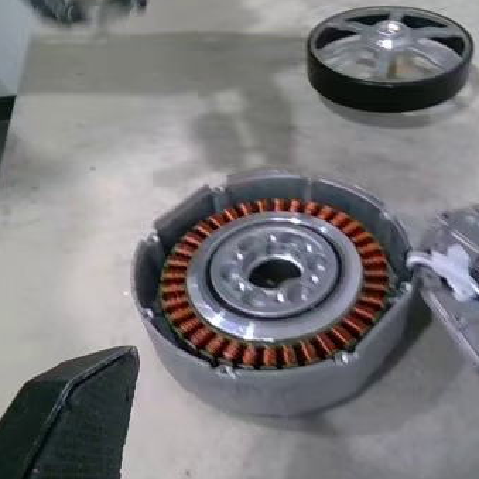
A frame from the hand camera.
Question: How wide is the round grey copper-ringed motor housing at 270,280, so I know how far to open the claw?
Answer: 9.1 cm

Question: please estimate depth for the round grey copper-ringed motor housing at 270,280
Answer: 19.9 cm

